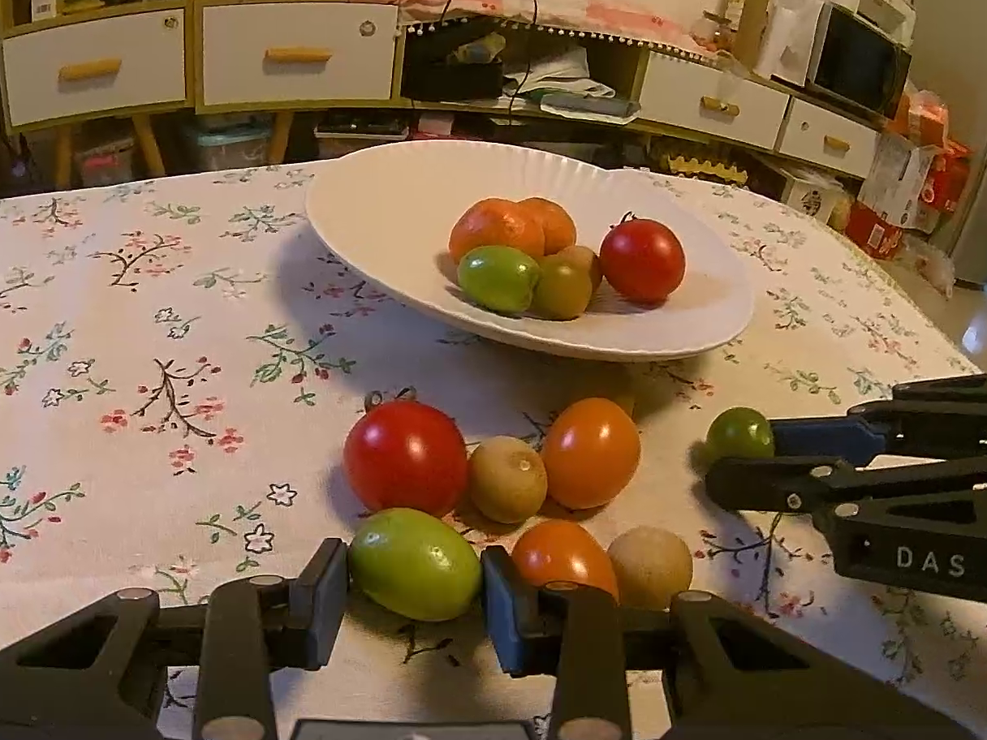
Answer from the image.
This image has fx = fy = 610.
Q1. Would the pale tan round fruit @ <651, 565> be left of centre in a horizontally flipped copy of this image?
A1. Yes.

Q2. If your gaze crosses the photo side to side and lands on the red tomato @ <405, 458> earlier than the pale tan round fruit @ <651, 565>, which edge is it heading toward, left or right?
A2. Right.

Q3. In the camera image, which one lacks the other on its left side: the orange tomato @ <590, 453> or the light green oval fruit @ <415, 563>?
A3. The light green oval fruit.

